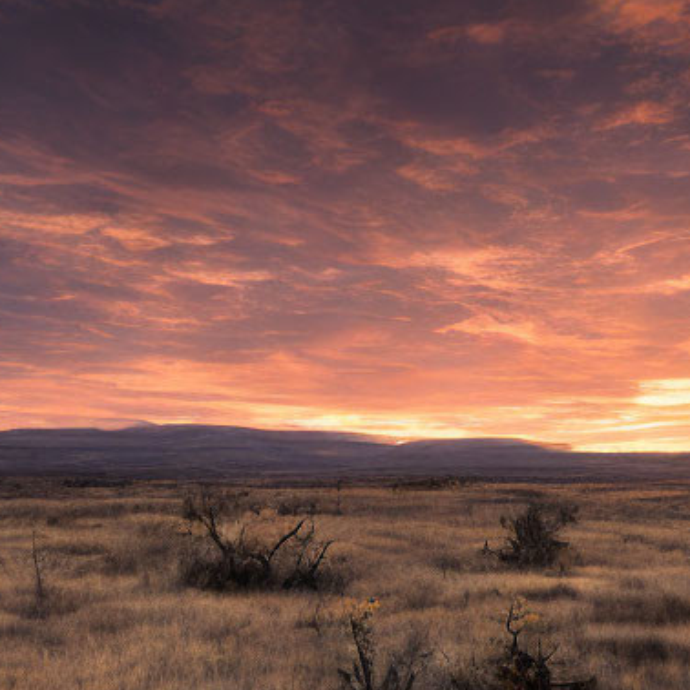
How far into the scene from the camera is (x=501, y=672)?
724 cm

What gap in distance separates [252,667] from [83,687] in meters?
2.04

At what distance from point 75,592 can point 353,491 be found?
3036 cm

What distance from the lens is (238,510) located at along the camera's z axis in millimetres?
26810

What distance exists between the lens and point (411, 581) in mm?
14659

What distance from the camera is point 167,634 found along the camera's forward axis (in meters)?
10.4

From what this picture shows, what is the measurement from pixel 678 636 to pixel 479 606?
3.67 m

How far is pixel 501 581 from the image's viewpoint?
47.7 ft

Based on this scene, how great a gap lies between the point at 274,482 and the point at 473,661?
7225 centimetres

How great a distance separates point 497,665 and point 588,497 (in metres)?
38.3

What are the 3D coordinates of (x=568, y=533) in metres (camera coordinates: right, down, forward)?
(8.11, 6.95, 23.74)

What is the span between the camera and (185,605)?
12.5 metres

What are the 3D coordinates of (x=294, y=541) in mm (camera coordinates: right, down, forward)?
(-1357, 5620, 18955)

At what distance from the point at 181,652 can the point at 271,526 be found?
556 inches

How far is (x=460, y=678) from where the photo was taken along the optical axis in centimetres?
746

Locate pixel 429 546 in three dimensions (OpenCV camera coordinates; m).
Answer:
(2.59, 6.22, 20.14)

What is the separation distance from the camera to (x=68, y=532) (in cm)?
2345

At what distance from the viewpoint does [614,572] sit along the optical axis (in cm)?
1606
